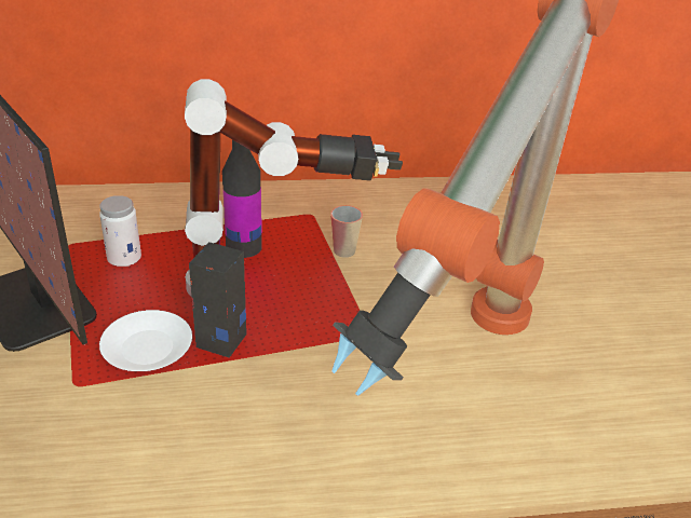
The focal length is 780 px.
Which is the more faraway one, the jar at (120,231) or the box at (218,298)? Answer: the jar
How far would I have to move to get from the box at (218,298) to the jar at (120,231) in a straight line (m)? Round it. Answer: 0.3 m
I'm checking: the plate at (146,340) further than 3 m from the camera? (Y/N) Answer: N
